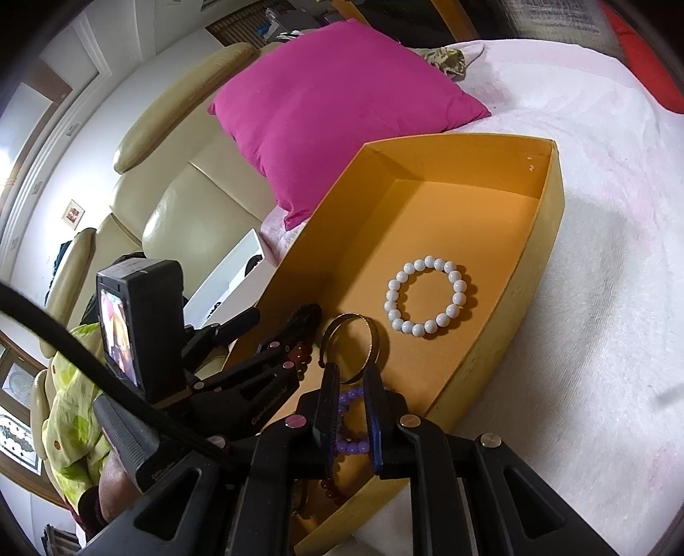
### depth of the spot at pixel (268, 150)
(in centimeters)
33.5 centimeters

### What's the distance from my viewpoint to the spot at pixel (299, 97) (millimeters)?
299 millimeters

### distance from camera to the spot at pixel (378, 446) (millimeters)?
71 millimeters

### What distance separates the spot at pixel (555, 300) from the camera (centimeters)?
13.4 centimeters

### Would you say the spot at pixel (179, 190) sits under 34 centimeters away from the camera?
No

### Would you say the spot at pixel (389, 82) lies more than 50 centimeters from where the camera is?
No

